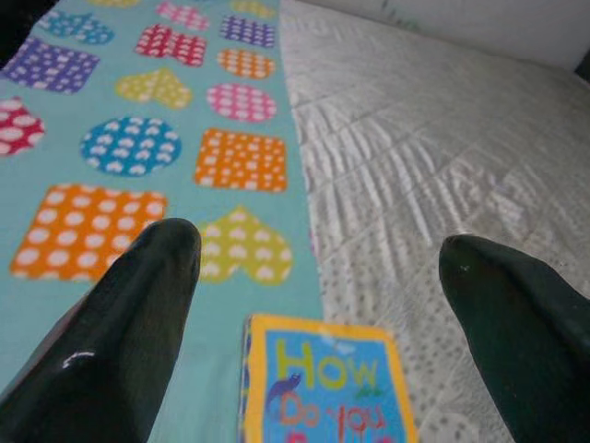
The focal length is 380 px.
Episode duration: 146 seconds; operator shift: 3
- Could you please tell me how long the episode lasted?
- The episode lasted 146 seconds.
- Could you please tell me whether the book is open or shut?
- Shut
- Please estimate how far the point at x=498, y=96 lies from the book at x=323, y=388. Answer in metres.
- roughly 1.067 metres
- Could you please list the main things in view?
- Book, patterned mat, quilted fabric, gripper fingers
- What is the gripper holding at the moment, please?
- Nothing
